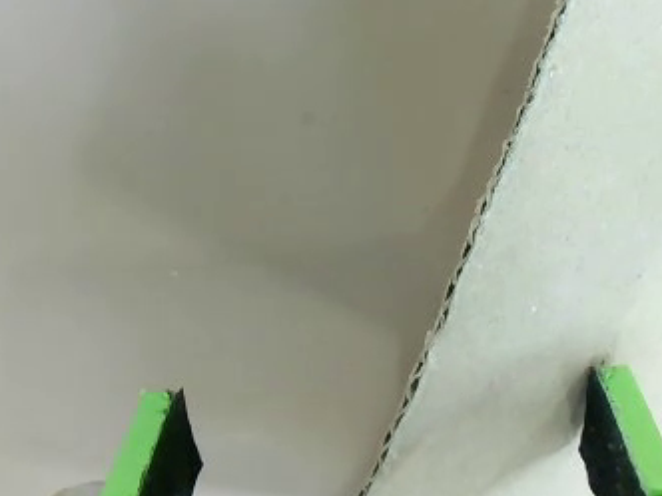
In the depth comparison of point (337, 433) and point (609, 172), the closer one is point (609, 172).
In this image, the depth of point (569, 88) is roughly eleven centimetres.
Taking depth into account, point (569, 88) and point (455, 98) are fourteen centimetres apart.
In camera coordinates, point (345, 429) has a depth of twenty-nine centimetres.
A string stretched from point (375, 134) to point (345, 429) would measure twelve centimetres.
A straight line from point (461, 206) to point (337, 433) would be eleven centimetres long.
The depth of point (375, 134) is twenty-five centimetres.
